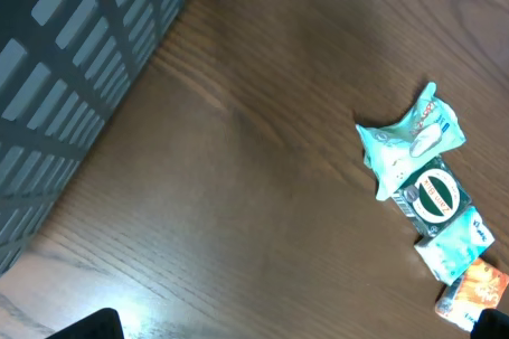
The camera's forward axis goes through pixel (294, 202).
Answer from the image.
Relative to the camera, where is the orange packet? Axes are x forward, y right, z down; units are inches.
15.0, 7.5, 3.8
